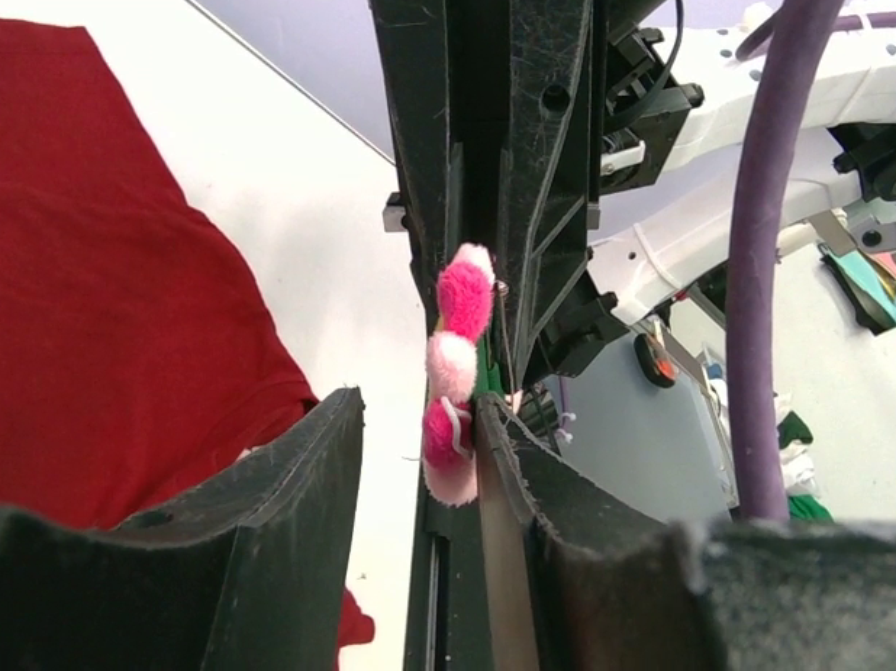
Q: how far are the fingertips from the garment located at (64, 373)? I estimate 10.2 in.
